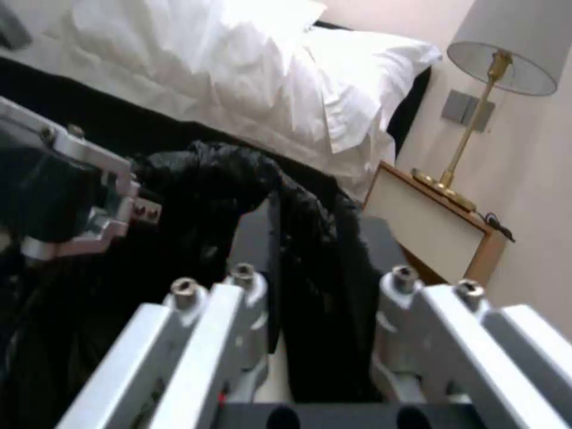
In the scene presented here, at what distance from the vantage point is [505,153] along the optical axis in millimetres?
1074

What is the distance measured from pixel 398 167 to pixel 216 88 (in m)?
1.004

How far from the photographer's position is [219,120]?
0.653 metres

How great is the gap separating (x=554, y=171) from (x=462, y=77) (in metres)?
0.426

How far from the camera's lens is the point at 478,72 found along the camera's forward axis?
40.02 inches

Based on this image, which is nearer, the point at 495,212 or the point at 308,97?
the point at 308,97

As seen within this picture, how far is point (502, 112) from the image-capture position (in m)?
1.093

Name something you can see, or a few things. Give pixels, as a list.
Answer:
- black bag (209, 179)

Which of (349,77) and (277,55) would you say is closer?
(277,55)

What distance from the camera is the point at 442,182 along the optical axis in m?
1.018

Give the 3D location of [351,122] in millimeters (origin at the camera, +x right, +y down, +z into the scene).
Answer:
(190, -207, 845)

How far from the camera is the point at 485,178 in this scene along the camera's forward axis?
1.110m

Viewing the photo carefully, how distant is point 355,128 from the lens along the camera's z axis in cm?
84.4

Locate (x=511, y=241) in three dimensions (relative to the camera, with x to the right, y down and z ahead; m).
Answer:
(0.810, 0.066, 1.035)

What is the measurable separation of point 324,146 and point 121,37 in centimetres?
55.0

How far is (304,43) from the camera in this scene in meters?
0.854

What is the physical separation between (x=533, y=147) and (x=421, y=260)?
538 millimetres

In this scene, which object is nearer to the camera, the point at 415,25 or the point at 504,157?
the point at 504,157
